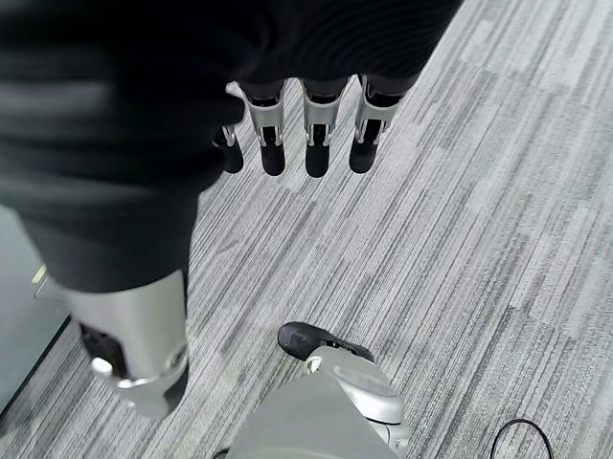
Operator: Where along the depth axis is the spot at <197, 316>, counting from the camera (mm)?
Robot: about 627 millimeters
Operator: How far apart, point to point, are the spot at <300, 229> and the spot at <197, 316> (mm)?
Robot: about 282 millimeters
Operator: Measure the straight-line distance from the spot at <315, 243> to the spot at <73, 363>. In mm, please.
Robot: about 575 millimeters
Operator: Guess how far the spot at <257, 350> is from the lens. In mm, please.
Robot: about 593 millimeters
